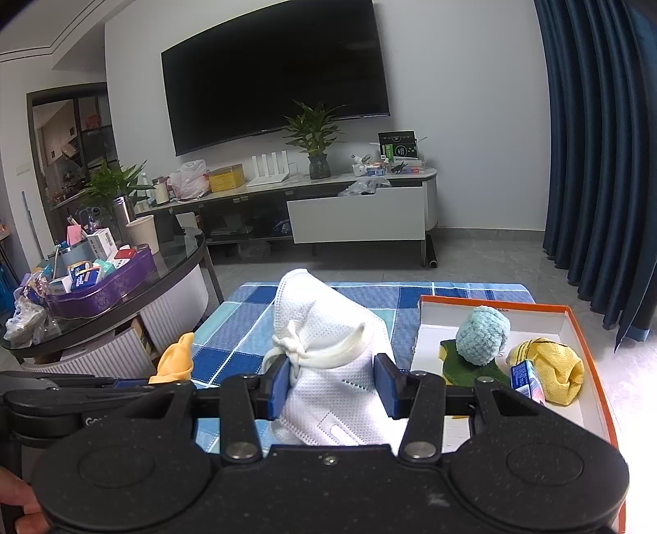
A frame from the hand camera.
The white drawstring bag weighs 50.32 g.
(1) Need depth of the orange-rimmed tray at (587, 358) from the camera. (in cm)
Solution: ~25.4 centimeters
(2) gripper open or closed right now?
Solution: Looks open
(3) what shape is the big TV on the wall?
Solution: Wide rectangle
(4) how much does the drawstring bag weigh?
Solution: The drawstring bag weighs 50.32 g.
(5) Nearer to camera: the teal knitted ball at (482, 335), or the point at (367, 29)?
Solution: the teal knitted ball at (482, 335)
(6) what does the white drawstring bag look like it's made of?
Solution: It looks like a white mesh or waffle-textured fabric.
